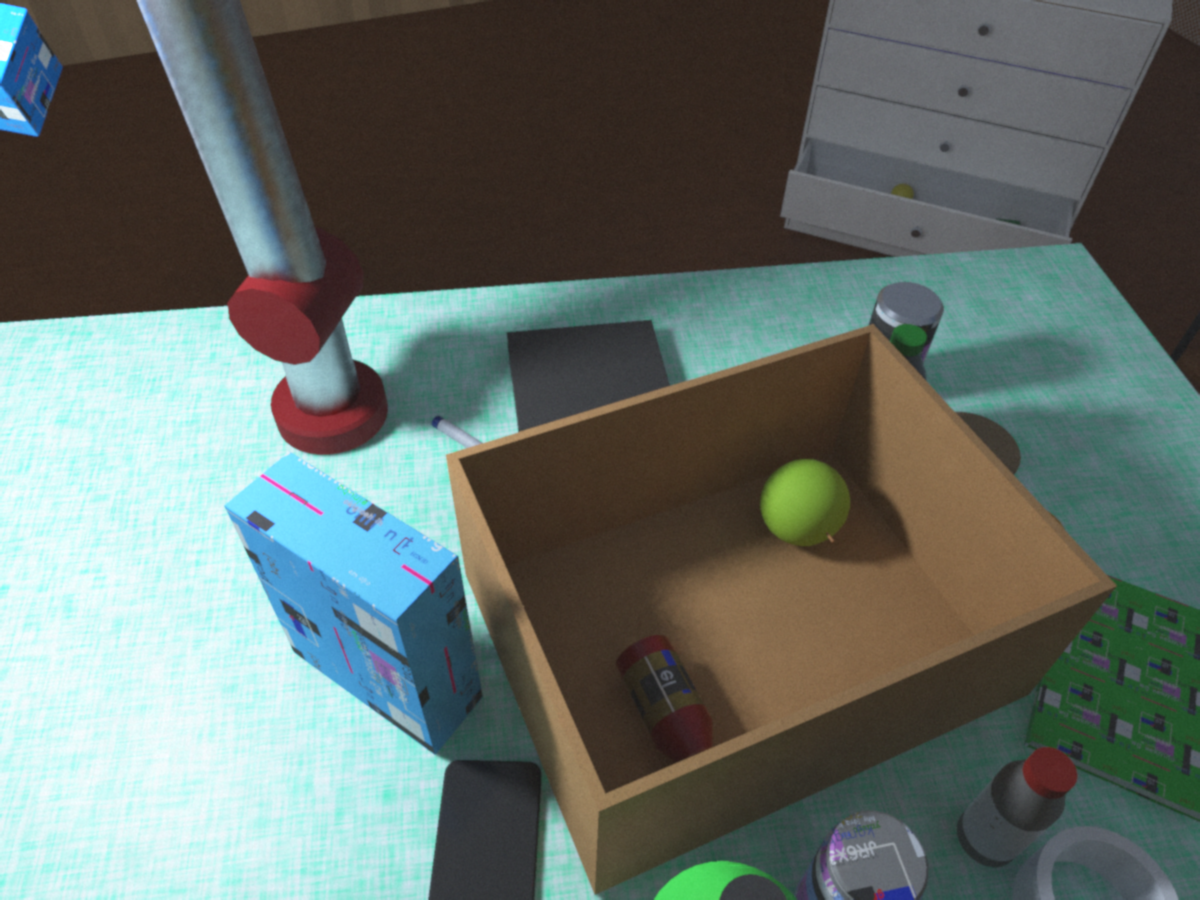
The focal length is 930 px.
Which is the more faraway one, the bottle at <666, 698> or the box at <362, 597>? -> the bottle
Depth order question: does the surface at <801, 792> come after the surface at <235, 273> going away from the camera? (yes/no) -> no
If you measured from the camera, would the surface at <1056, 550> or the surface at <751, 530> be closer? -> the surface at <1056, 550>
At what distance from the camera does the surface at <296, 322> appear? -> 32.0 inches
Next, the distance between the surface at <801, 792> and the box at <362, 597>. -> 14.4 inches
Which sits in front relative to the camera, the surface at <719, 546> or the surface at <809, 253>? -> the surface at <719, 546>
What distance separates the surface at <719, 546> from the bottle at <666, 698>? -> 7.7 inches
